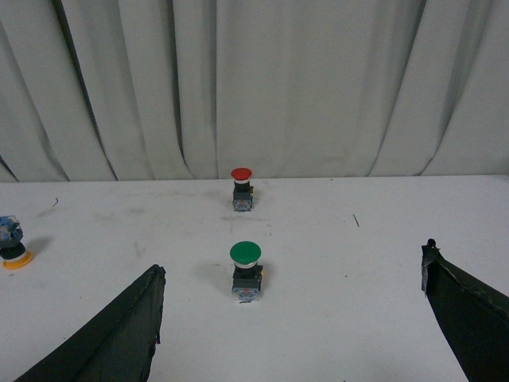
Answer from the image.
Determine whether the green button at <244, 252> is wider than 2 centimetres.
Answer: Yes.
